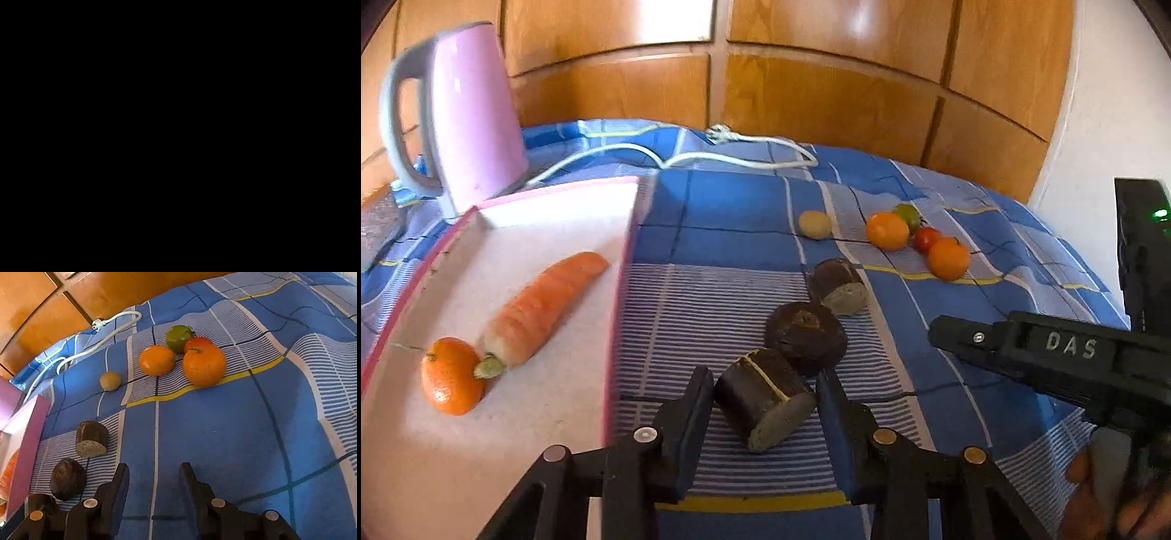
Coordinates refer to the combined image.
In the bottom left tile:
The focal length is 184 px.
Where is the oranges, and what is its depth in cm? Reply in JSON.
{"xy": [156, 359], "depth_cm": 18.4}
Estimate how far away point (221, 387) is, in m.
0.150
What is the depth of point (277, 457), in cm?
9.0
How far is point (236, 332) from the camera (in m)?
0.181
